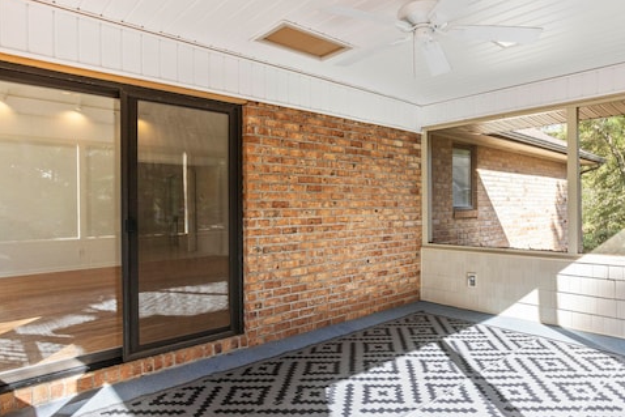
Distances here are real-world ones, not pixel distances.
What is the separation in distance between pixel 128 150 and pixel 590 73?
4423 millimetres

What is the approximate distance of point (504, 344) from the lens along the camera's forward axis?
154 inches

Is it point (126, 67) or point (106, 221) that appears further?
point (106, 221)

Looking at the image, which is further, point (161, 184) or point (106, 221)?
point (106, 221)

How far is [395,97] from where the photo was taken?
17.7ft

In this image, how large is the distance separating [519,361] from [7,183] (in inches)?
226

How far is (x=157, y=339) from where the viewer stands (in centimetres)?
366

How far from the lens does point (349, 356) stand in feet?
12.4

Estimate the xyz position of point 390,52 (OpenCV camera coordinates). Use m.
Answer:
(0.72, -1.42, 3.85)

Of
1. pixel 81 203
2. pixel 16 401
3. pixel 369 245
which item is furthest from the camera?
pixel 81 203

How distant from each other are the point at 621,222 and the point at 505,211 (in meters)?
2.43

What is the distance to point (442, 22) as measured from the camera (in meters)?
2.48

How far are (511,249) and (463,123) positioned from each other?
171cm

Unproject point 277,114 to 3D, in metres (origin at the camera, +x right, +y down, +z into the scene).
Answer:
(-0.33, -0.93, 4.28)

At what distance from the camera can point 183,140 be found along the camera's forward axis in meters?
3.80

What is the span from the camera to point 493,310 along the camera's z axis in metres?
4.98

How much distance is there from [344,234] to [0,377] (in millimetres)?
3167

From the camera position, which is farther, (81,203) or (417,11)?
(81,203)

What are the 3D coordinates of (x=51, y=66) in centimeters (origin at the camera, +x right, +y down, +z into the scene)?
(-179, -99, 315)

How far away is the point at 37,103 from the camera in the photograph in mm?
5311

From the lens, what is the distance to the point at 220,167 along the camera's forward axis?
403 cm

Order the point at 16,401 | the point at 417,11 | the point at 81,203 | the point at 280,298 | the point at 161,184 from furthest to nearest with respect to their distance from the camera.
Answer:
the point at 81,203 > the point at 280,298 > the point at 161,184 > the point at 16,401 > the point at 417,11

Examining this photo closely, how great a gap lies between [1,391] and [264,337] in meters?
1.97
